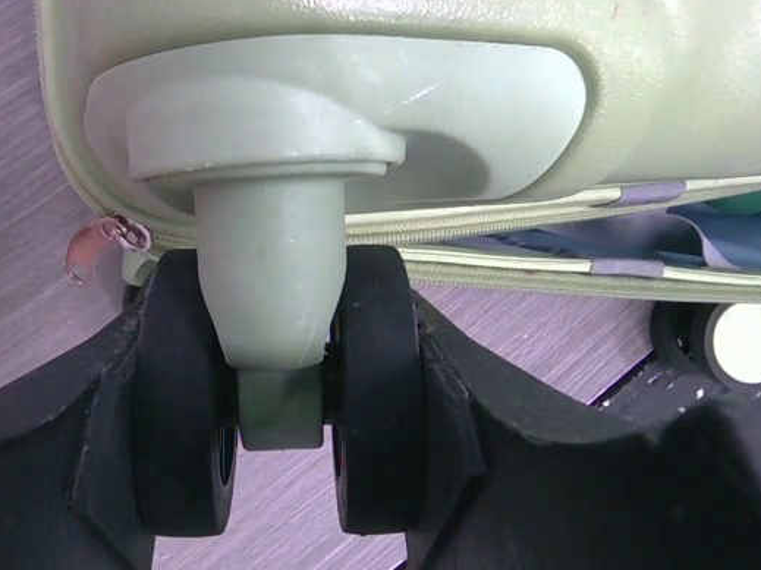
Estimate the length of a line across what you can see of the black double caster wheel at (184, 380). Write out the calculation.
True size: about 4.8 cm
Opposite edges: (184, 251), (184, 535)
Size in the image = 535 - 251 = 284 px
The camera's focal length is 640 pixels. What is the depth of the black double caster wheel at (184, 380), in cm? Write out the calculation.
Distance from the camera = focal length * true size / size in the image = 640 * 4.8 / 284 = 10.8 cm
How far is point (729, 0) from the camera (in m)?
0.125
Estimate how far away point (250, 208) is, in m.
0.099
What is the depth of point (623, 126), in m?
0.116
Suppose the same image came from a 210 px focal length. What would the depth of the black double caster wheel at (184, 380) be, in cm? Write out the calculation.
Distance from the camera = focal length * true size / size in the image = 210 * 4.8 / 284 = 3.5 cm
